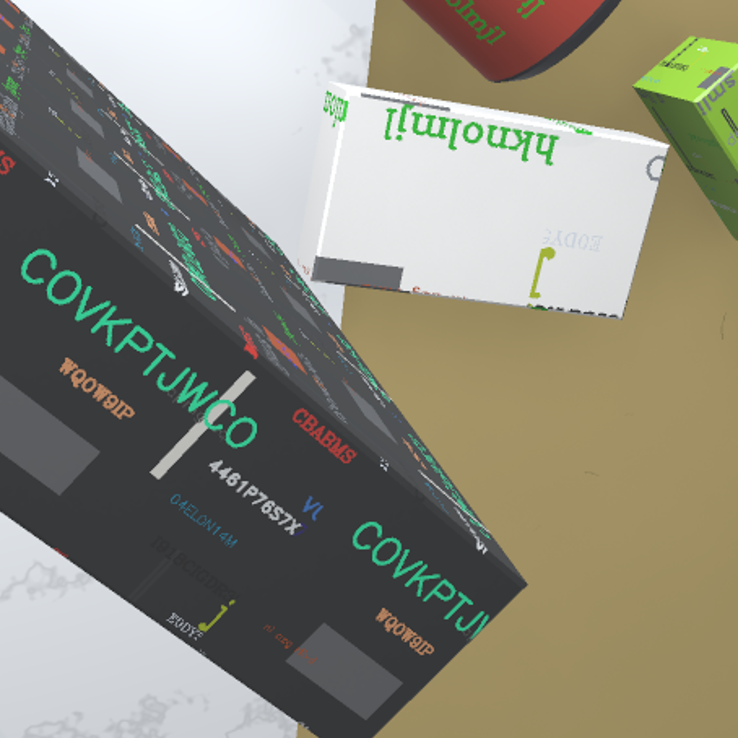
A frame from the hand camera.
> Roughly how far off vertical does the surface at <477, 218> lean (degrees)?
90°
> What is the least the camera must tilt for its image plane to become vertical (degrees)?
65°
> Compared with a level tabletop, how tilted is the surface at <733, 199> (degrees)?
90°
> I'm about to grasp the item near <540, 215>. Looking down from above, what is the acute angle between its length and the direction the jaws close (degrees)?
11°
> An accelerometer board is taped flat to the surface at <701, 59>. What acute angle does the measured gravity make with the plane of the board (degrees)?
0°
